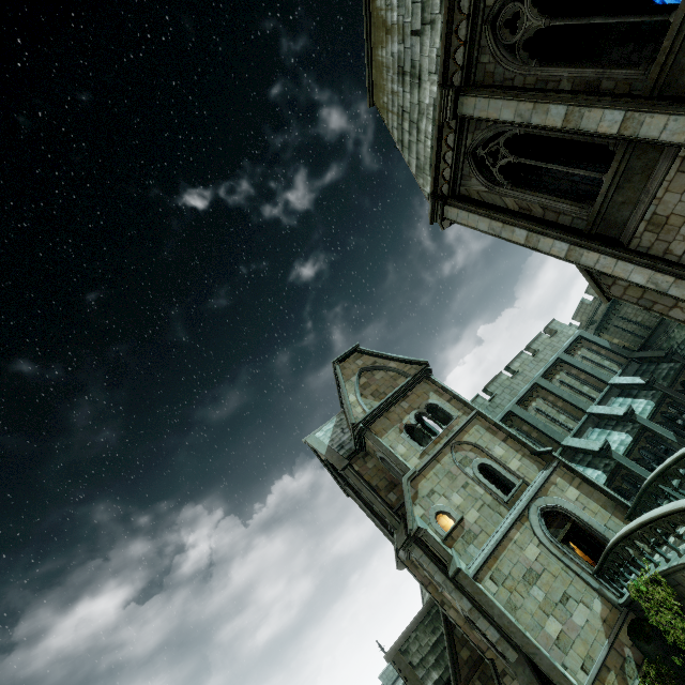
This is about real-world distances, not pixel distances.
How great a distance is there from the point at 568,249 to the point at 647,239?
1739 mm

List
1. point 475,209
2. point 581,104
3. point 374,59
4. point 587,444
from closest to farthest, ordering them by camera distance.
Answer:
point 581,104 → point 475,209 → point 374,59 → point 587,444

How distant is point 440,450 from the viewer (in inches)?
734

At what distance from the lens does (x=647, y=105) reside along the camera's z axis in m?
7.59

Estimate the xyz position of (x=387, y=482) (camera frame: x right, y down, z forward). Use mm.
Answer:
(2685, 8245, 20219)

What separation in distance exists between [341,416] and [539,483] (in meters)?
13.1

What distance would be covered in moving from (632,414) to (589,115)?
1855cm

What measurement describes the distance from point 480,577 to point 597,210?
14.5 meters

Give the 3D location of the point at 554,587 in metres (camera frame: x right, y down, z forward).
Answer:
(8.67, 9.98, 13.98)

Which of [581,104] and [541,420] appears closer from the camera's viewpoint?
[581,104]

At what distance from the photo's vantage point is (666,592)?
35.2 ft

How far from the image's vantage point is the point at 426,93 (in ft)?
38.7

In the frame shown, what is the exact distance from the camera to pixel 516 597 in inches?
546

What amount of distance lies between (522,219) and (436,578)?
53.8ft

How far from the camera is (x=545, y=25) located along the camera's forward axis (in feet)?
28.2

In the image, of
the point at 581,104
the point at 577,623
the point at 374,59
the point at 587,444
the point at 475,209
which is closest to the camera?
the point at 581,104

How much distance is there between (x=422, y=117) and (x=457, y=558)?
18.0m

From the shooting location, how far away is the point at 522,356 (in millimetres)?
25453

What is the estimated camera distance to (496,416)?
2228 cm

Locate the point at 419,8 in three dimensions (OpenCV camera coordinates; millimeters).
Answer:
(2428, -10612, 10867)

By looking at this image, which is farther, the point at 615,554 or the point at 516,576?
the point at 516,576

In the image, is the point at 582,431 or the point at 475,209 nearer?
the point at 475,209

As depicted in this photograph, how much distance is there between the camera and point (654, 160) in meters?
8.35
